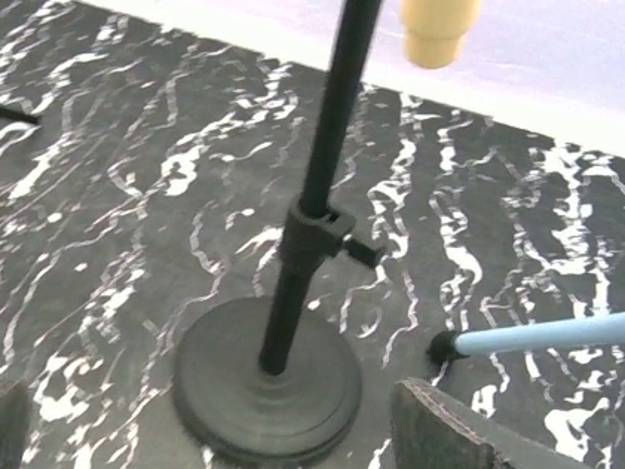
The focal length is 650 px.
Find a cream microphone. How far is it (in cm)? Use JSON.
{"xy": [455, 0], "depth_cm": 24.6}
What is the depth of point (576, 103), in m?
0.550
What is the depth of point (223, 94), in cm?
54.5
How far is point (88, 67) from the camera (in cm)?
54.8
